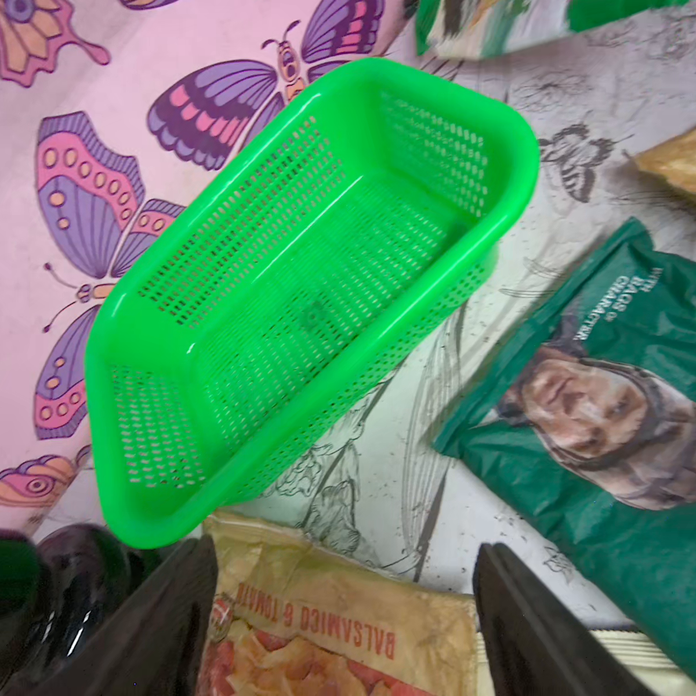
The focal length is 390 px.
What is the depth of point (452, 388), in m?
0.29
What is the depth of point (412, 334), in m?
0.29
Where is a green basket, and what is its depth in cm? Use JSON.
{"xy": [327, 250], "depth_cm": 39.8}
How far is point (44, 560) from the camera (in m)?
0.24
